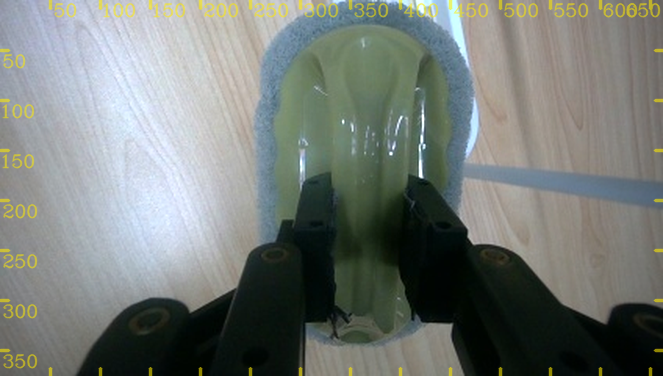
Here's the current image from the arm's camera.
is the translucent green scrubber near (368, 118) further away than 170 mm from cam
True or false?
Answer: false
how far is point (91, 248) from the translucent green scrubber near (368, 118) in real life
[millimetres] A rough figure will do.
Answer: 172
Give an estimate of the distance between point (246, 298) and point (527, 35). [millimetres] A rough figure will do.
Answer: 251
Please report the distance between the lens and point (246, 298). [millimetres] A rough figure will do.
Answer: 61
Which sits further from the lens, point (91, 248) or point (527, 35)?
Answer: point (527, 35)
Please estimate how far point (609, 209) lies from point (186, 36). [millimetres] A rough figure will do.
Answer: 318
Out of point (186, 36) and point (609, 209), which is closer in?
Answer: point (186, 36)
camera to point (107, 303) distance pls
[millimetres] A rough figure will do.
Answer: 187
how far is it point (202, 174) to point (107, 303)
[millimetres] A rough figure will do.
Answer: 88
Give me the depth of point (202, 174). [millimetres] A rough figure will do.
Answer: 189
